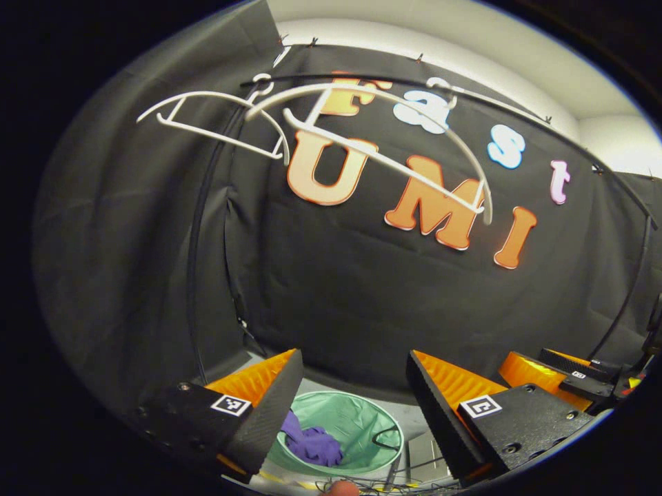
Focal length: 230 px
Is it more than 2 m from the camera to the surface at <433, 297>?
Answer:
no
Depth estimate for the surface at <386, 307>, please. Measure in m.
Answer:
That's 0.789 m.
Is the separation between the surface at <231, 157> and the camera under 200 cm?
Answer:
yes
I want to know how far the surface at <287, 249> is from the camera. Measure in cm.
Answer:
Roughly 89.1 cm.
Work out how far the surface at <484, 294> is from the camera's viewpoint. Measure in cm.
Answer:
Looks like 68.7 cm.
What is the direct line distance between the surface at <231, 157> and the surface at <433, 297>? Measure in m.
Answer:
Around 1.053 m, point to point.
